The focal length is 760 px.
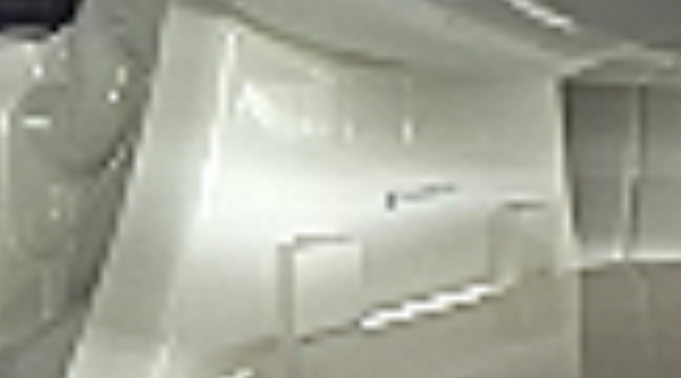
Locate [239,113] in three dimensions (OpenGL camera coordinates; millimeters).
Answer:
(-38, 28, -276)

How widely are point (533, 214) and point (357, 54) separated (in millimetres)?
159

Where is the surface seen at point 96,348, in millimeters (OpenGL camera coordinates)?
(-89, -59, -267)

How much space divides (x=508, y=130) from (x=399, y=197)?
88mm

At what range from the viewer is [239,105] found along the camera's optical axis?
0.904 ft

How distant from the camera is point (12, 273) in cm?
59.0

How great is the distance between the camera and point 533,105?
40.7 centimetres

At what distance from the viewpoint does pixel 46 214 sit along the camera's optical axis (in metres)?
0.586

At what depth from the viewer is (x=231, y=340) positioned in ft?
0.915

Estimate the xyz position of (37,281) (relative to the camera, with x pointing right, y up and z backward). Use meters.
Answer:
(-0.253, -0.078, -0.604)

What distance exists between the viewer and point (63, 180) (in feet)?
1.886

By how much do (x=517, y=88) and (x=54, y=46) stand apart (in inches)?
14.90

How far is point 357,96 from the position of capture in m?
0.317

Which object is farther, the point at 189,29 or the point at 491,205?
the point at 491,205

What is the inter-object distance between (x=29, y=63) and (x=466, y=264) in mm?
403

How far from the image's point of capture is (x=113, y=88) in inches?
19.61

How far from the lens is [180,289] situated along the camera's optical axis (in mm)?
264

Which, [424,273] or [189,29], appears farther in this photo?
[424,273]

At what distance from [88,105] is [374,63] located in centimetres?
28.0

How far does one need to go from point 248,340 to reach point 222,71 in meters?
0.101
